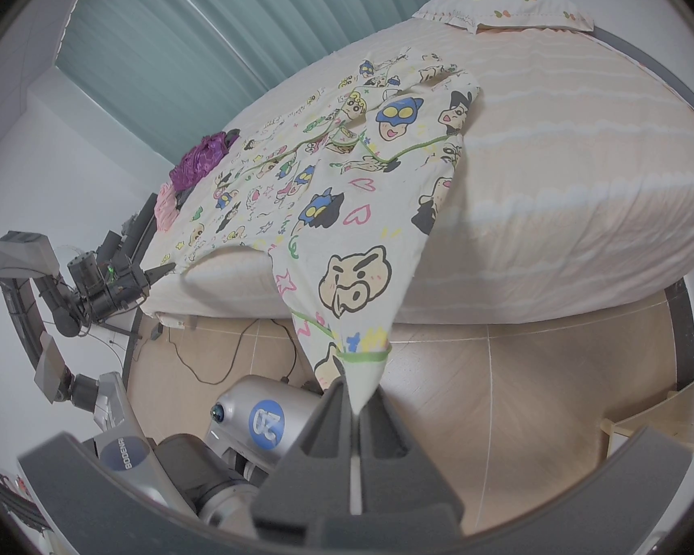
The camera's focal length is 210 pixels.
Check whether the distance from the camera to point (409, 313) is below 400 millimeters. yes
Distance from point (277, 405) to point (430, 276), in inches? 14.2 inches
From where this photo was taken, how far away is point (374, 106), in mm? 235 millimeters
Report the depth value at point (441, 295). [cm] 23.9 centimeters
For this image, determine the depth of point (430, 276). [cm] 21.1 centimeters
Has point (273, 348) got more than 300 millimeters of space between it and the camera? yes
